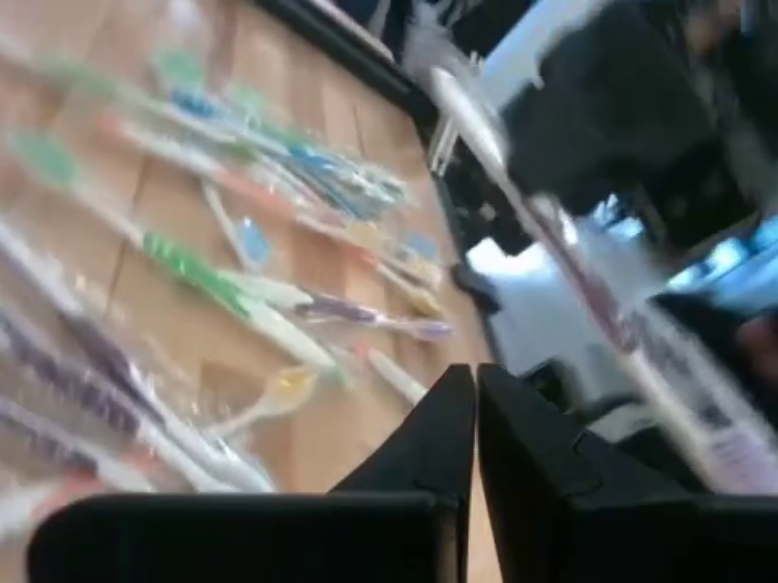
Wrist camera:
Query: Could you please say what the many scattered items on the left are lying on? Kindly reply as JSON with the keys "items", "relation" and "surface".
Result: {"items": "toothbrushes", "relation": "on", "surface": "wooden table"}
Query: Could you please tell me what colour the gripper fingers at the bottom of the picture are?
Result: Black
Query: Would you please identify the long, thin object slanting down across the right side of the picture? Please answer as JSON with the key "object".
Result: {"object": "toothbrush"}
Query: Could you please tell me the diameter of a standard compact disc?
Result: 12 centimetres
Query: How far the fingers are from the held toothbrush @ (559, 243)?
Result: 85 mm
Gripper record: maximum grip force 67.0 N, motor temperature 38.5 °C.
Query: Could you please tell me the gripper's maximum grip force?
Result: The gripper's maximum grip force is 67.0 N.
